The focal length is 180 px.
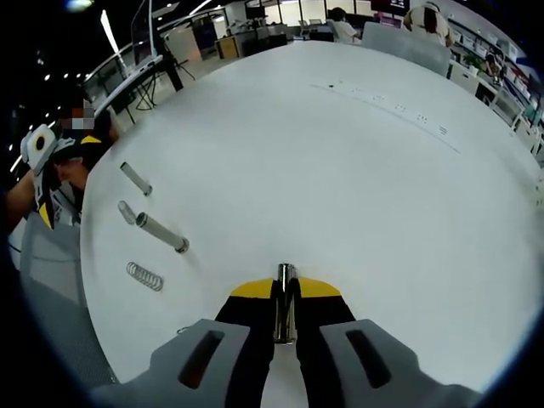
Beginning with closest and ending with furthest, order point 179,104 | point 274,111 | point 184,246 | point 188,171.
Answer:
point 184,246
point 188,171
point 274,111
point 179,104

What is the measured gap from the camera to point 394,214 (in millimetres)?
134

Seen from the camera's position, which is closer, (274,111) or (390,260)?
(390,260)

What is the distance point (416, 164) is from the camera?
0.158 metres

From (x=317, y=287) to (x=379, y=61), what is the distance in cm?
67.2

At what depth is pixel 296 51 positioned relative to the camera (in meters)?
0.511

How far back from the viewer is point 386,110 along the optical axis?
218mm

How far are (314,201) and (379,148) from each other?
0.344 feet

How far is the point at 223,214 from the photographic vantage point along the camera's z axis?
0.527 ft

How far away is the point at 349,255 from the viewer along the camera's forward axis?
0.124 m

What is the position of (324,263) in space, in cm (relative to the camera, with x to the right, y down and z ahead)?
(3.3, 4.7, 12.4)

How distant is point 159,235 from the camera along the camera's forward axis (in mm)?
116

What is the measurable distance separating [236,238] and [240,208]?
29mm

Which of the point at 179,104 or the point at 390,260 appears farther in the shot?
the point at 179,104

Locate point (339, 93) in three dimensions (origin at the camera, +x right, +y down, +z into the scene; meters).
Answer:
(0.102, -0.181, 0.258)

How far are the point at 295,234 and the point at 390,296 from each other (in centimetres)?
9.1

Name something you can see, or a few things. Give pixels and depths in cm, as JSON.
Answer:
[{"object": "clamped pin", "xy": [285, 297], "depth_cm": 10.3}]

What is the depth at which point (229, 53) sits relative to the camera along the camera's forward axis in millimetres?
3496
